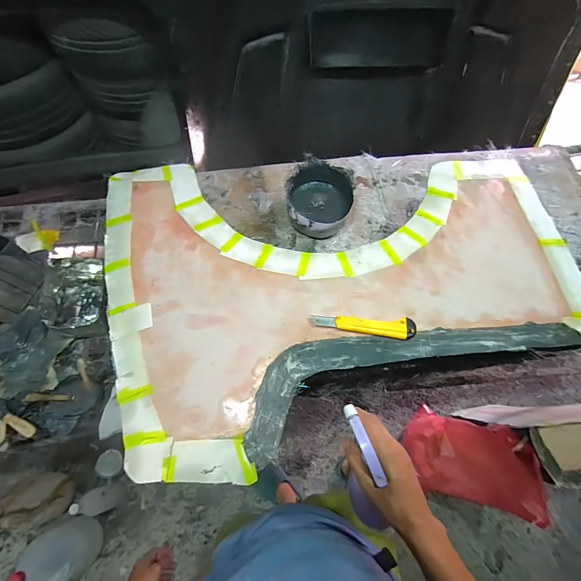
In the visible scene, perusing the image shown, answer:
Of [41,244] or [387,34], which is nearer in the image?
[41,244]

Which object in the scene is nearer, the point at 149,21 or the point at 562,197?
the point at 562,197

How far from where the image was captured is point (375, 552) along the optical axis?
492 millimetres

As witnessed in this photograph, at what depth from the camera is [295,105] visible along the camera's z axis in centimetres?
137.3

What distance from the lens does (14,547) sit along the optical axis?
109.5 cm

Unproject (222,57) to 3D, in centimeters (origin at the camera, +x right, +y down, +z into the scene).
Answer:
(-26.2, -89.9, 118.5)

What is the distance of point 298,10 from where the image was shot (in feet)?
3.688

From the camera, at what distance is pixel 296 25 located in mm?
1160

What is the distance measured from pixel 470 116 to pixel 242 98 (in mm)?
1022

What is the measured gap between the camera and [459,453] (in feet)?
3.360

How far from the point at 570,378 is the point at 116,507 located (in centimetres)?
194.8

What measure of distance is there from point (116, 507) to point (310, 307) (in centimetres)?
118.1

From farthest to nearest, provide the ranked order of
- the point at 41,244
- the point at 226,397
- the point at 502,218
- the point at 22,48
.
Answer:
1. the point at 22,48
2. the point at 41,244
3. the point at 502,218
4. the point at 226,397

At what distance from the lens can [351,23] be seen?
1.163 m

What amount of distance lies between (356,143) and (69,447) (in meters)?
1.817

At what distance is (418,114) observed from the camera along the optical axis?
4.623ft

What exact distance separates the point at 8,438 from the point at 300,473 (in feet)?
3.184

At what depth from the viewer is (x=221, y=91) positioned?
4.178 feet

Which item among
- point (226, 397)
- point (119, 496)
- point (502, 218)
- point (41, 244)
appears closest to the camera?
point (226, 397)

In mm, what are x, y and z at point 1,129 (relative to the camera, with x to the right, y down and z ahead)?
(-1335, -742, 1418)

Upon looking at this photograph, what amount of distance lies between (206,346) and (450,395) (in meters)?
1.255

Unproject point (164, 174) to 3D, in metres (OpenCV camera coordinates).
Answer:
(-0.283, -0.261, 0.692)

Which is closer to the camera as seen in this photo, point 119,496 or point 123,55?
point 119,496
